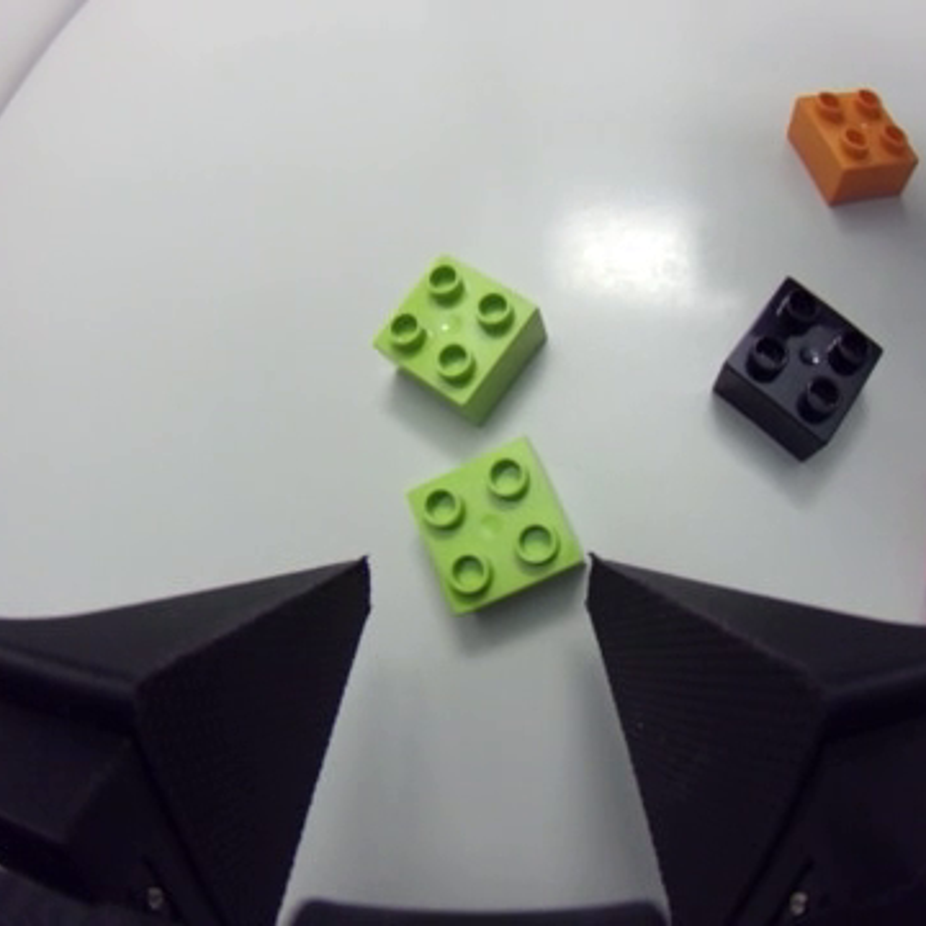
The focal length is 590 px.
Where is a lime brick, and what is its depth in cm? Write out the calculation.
Position in the image: (497, 523)
Opposite edges: (463, 465), (521, 591)
Size in the image = sqrt((521 - 463)^2 + (591 - 465)^2) = 139 px
Physical size: about 3.1 cm
Distance from the camera = focal length * physical size / size in the image = 590 * 3.1 / 139 = 13.2 cm
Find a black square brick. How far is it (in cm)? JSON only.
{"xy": [803, 363], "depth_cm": 12.3}
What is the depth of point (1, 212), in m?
0.273
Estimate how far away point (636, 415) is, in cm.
14.7
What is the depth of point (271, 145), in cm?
20.9
